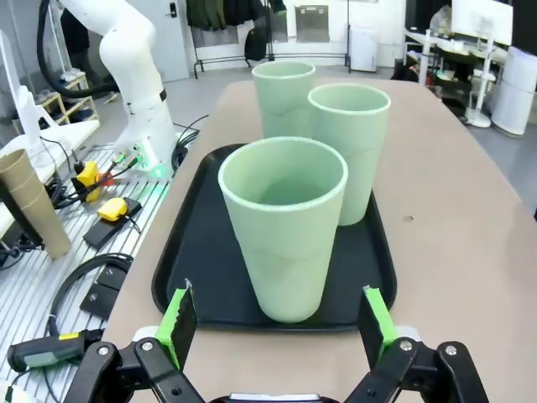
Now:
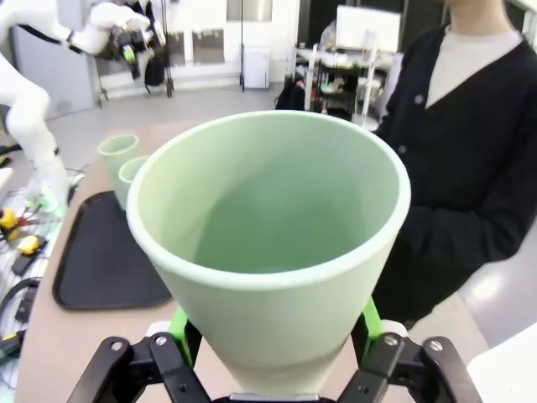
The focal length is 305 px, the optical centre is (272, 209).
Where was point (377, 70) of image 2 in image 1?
[491, 63]
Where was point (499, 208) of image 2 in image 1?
out of view
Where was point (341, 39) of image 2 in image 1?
[458, 23]
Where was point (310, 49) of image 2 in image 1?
[423, 33]
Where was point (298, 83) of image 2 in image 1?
[410, 68]
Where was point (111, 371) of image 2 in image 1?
on the gripper
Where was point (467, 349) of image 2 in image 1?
out of view
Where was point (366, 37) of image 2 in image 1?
[481, 25]
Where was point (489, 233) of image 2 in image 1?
out of view
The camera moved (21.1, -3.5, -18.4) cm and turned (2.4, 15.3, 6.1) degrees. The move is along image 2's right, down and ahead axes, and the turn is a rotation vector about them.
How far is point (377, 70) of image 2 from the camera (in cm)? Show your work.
Match in image 1: (491, 63)
Lens distortion: too large to triangulate
Estimated depth ≈ 294.2 cm
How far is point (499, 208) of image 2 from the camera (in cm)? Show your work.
Match in image 1: out of view, so can't triangulate
Estimated depth ≈ 39.0 cm
